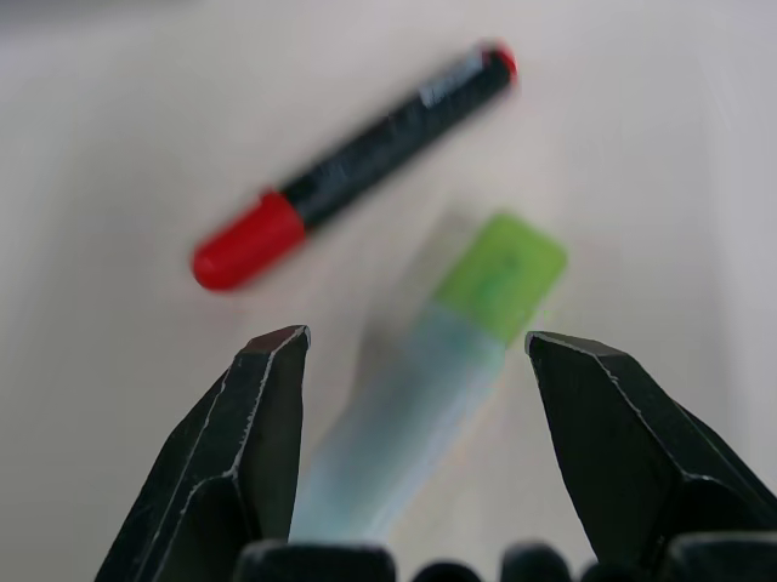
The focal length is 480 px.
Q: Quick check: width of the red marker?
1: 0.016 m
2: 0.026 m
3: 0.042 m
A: 1
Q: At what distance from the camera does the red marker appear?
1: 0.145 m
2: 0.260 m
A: 1
